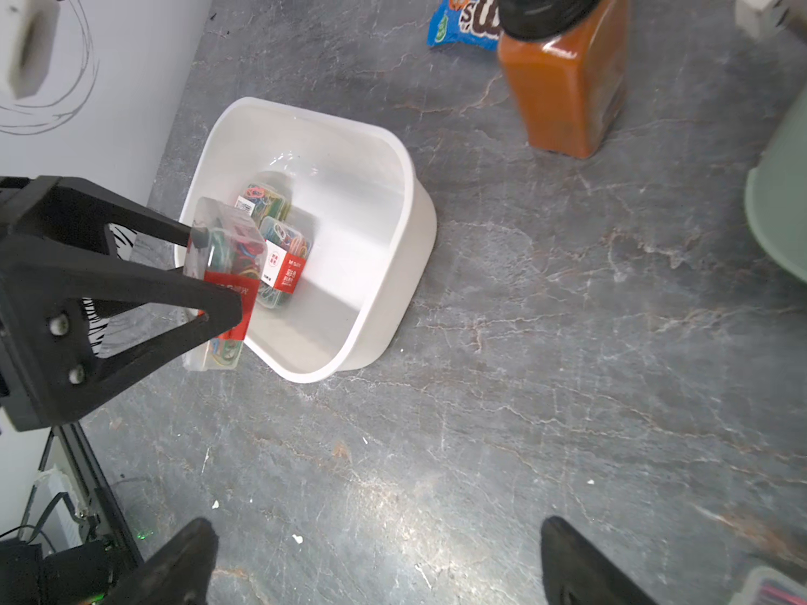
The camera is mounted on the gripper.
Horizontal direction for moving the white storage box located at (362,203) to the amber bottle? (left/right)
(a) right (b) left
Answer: a
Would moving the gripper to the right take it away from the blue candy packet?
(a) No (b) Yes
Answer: a
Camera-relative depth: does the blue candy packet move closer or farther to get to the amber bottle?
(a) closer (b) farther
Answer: a
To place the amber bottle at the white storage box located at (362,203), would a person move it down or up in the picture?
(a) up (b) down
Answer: b
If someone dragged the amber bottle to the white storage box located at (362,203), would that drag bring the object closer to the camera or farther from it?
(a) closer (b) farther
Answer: b
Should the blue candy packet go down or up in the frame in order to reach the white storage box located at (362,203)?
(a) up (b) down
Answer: b
